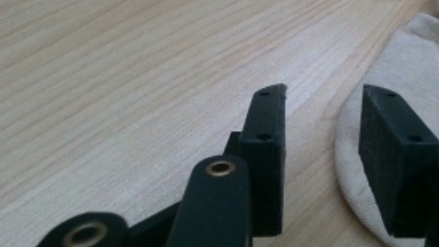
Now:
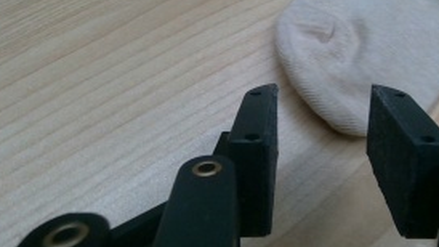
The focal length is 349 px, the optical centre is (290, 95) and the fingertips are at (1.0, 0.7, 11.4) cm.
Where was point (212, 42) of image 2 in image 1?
[147, 45]
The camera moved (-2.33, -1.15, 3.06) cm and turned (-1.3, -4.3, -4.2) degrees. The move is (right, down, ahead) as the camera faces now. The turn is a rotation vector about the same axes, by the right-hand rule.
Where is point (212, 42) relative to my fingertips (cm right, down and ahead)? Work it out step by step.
Match in image 1: (147, 45)
Lens distortion: small
With the camera's turn undone = (147, 45) rotated by (1.3, 4.3, 4.2) degrees = (180, 29)
Shift in x = 180 - 212 = -32 px
Pixels from centre = 180 - 290 = -110 px
Depth = (focal length · move right - pixels from centre · move ahead) / shift = (349 · (-2.33) - (-110) · 3.06) / (-32) = (-813.17 - (-336.6)) / (-32) = -476.57 / (-32) = 14.9 cm
Right of the camera = (x - centre x) · depth / focal length = (212 - 290) · 14.9 / 349 = -3.3 cm
Down from the camera = (y - centre y) · depth / focal length = (42 - 95) · 14.9 / 349 = -2.3 cm
Offset = (right, down, depth) - fingertips = (-3.3, -2.3, 14.9) - (1.0, 0.7, 11.4) = (-4.3, -3.0, 3.5) cm
Between the fingers? no
